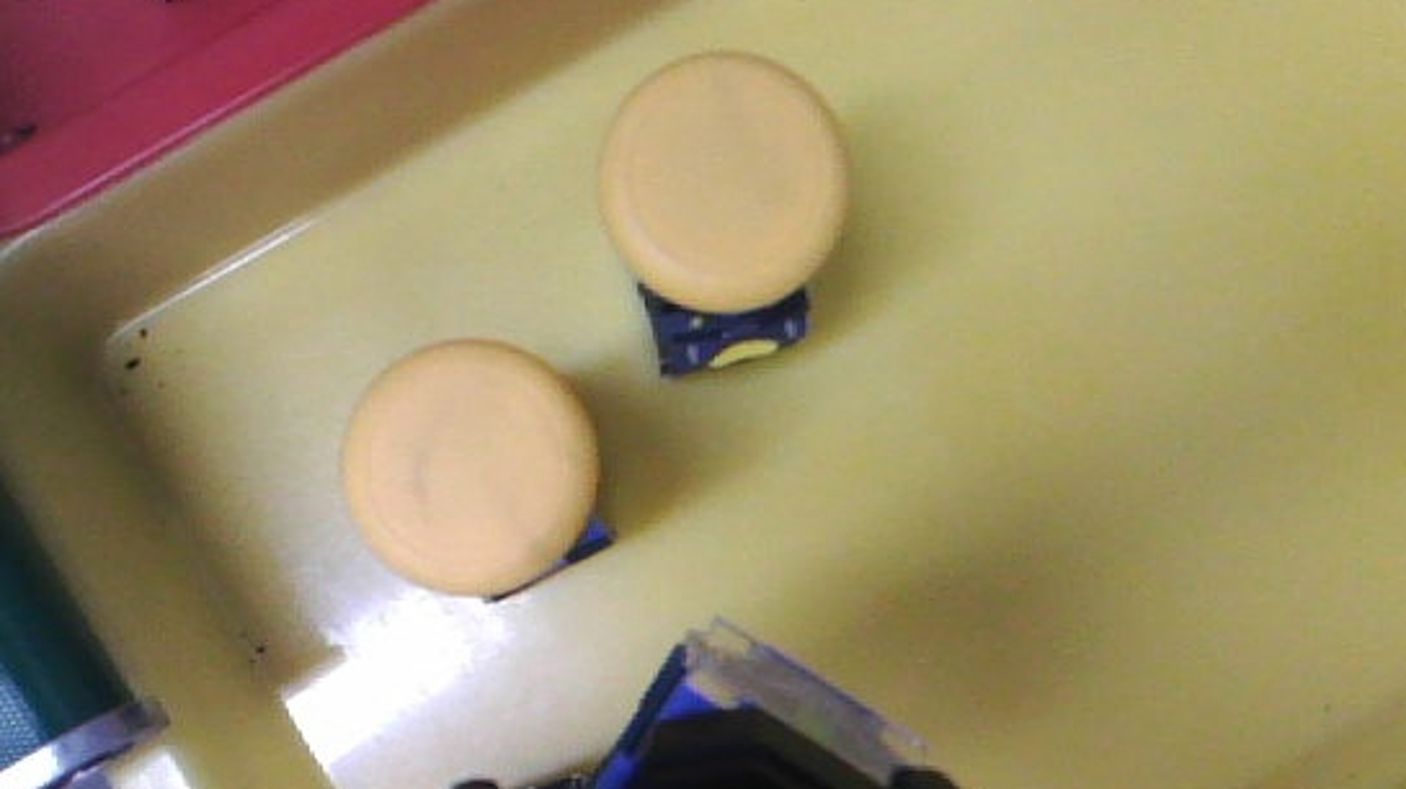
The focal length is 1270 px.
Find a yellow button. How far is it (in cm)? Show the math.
Pixel: (721, 171)
Edge pixels: (702, 55), (744, 309)
Span in pixels = sqrt((744 - 702)^2 + (309 - 55)^2) = 257 px
Real span ≈ 3.9 cm
Depth = focal length * real span / span in pixels = 1270 * 3.9 / 257 = 19.3 cm
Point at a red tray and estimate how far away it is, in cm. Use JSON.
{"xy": [39, 76], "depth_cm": 26.5}
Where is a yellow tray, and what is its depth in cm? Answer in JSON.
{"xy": [1128, 475], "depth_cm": 26.8}
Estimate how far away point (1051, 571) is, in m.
0.267
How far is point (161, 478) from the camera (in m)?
0.262
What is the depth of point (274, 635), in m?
0.263
